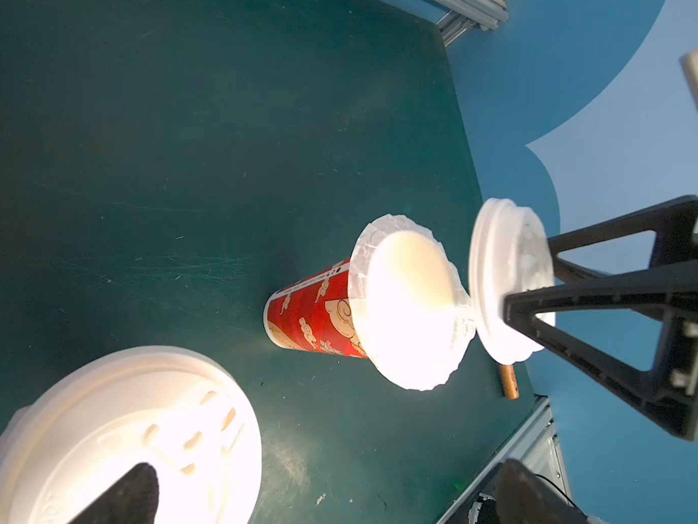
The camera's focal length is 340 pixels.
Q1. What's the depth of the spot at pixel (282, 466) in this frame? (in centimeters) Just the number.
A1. 32.4

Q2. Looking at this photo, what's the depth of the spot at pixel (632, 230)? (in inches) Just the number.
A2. 8.4

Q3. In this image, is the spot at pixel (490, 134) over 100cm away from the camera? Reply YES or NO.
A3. NO

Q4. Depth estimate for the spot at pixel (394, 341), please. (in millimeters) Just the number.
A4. 211

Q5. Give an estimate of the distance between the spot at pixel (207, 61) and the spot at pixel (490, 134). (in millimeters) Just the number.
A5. 510

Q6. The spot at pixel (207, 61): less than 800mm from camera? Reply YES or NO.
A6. YES

